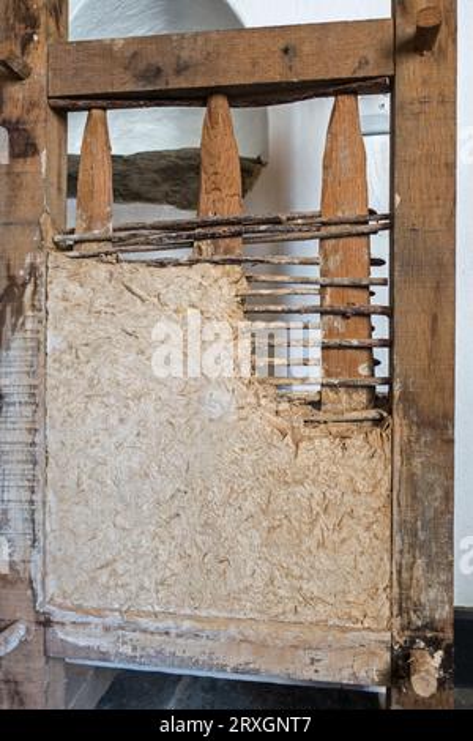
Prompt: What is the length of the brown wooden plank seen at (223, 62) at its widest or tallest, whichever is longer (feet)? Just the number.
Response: 2.2

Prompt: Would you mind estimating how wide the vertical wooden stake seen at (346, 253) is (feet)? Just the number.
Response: 0.3

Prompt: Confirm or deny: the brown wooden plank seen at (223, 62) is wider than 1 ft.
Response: No.

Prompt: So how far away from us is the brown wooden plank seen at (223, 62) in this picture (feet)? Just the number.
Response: 4.8

